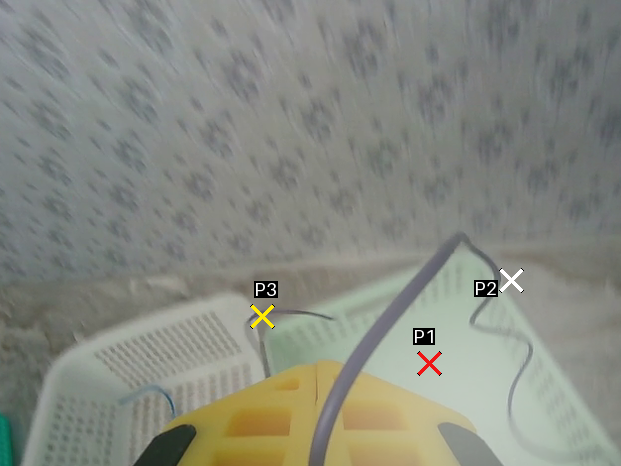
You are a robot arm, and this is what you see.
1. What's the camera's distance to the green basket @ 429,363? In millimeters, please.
Relative to the camera, the green basket @ 429,363 sits at a depth of 439 mm.
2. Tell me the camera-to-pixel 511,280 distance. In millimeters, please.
Pixel 511,280 is at a depth of 483 mm.
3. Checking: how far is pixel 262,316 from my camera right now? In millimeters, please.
In this image, the depth of pixel 262,316 is roughly 544 mm.
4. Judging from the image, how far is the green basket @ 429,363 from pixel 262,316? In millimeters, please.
The segment joining the green basket @ 429,363 and pixel 262,316 has a length of 230 mm.
